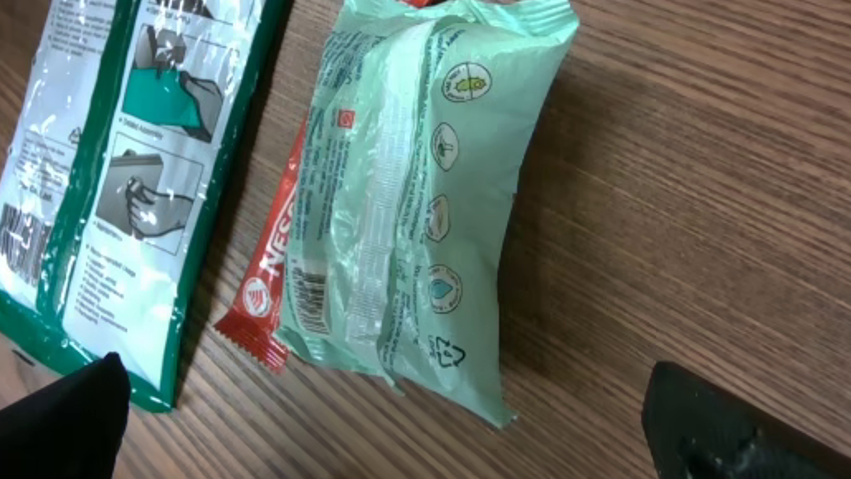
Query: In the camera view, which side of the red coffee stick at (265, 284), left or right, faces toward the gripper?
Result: right
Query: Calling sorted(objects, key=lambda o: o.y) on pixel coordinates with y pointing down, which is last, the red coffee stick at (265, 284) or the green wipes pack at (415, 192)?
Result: the red coffee stick
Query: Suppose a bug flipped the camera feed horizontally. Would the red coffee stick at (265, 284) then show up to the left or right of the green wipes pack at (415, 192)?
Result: right
